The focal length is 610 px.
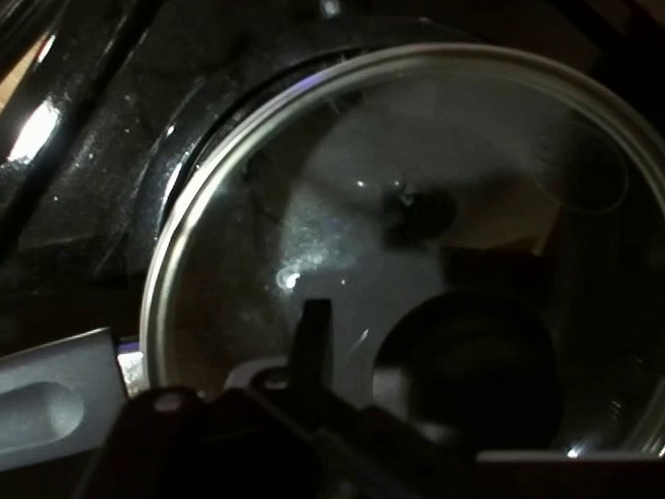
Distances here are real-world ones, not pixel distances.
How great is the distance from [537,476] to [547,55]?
239mm

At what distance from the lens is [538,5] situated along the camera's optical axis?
27.5cm

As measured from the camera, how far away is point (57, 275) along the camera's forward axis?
28.4cm

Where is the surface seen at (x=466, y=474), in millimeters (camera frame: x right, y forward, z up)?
(18, 82, -31)

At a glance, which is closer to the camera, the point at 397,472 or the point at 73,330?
the point at 397,472

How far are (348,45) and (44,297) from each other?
17.5 cm

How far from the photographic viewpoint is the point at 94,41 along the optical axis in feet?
0.853

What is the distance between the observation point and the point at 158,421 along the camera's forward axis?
0.341 feet

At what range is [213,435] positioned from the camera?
0.363 ft

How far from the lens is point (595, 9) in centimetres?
27.8

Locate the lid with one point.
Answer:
[401, 254]

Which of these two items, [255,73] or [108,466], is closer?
[108,466]

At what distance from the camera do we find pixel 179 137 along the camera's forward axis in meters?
0.273

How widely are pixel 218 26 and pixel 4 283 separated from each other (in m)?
0.146

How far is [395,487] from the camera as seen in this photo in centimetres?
8.0

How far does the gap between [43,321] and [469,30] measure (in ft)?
0.765

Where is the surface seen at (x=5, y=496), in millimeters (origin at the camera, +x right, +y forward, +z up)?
(-158, 311, -120)
